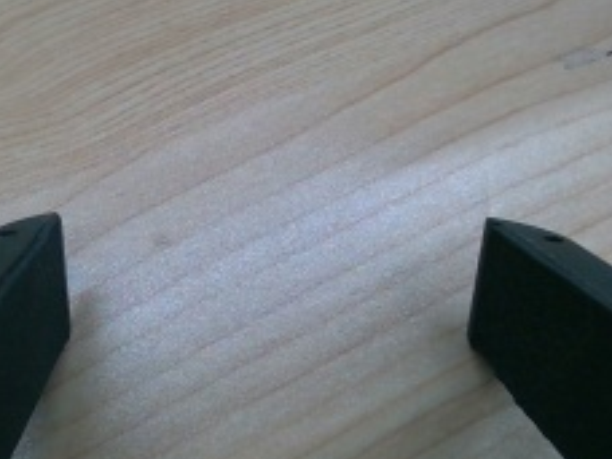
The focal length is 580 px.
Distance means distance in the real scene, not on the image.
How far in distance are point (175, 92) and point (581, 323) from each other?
94 mm

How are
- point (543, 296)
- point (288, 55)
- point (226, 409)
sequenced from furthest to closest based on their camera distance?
point (288, 55), point (226, 409), point (543, 296)

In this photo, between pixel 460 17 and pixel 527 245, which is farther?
pixel 460 17

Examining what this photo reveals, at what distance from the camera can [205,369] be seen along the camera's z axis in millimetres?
105

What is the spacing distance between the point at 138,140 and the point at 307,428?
6.9 centimetres

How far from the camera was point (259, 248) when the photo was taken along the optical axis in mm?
117

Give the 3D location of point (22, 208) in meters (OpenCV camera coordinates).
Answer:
(-0.058, -0.004, 0.113)

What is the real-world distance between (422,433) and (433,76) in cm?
8.1

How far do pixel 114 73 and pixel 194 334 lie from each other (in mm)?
65

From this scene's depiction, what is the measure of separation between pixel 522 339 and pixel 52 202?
8.9cm

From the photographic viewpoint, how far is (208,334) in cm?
10.8

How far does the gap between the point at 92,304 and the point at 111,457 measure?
0.028 meters

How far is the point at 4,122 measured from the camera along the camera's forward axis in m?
0.121

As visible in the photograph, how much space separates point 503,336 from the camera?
0.301ft

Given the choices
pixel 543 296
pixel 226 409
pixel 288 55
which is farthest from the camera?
pixel 288 55

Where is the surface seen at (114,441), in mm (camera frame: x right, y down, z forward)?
(-33, 37, 97)

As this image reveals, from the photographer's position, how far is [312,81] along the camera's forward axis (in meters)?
0.138

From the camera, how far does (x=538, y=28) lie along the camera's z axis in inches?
6.09

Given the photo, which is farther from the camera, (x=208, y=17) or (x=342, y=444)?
(x=208, y=17)

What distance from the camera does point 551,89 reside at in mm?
146

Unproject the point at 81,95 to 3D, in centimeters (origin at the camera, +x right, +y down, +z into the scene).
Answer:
(-5.1, -3.1, 12.7)

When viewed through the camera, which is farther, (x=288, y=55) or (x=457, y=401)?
(x=288, y=55)

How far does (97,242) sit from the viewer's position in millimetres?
112
